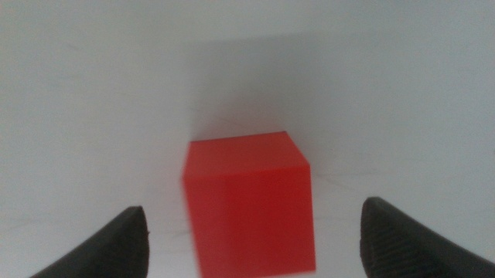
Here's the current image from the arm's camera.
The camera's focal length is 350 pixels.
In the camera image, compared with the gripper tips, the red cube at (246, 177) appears higher.
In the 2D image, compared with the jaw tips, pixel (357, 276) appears lower.
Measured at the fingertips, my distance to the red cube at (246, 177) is 2.3 cm.
